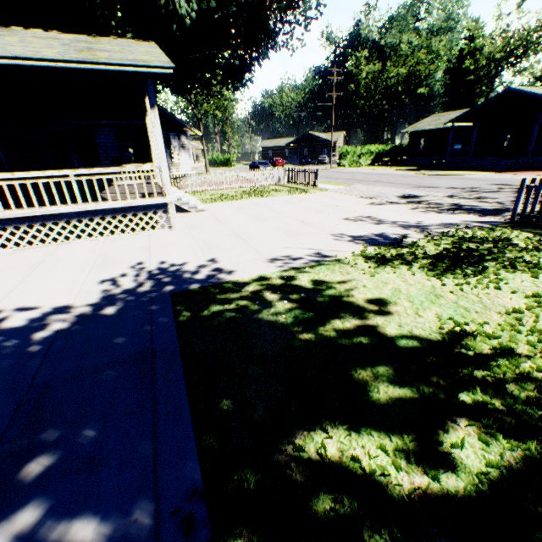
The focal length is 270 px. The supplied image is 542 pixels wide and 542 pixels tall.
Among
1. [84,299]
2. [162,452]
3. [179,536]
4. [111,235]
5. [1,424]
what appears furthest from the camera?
[111,235]

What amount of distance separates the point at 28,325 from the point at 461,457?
5542 millimetres

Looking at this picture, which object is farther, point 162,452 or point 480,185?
point 480,185

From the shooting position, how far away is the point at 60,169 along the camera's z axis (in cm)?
1482

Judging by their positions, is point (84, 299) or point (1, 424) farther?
point (84, 299)

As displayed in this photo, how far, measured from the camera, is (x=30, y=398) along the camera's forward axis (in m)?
2.80

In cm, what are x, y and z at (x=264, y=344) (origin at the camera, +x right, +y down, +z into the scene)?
(-8, 93, 344)

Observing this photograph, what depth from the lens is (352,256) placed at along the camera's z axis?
6137 mm

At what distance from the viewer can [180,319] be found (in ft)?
13.3

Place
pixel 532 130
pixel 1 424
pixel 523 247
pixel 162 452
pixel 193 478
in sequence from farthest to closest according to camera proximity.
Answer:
pixel 532 130 > pixel 523 247 > pixel 1 424 > pixel 162 452 > pixel 193 478

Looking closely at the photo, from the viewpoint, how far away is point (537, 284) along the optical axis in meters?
4.56

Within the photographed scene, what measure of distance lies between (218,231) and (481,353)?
7.42 meters

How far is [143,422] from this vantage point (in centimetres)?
249

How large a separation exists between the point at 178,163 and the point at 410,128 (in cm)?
3313

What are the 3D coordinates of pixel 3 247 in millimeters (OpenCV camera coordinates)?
(-8065, -703, 8180)

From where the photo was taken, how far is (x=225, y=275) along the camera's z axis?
216 inches

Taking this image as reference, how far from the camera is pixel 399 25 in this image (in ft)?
197

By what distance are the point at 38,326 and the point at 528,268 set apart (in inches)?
330

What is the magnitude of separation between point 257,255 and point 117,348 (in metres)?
3.73

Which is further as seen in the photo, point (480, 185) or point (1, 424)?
point (480, 185)

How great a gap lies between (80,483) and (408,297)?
14.7 feet

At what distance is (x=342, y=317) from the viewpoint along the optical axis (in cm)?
393

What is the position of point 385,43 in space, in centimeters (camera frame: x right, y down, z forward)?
(2559, -5071, 6044)
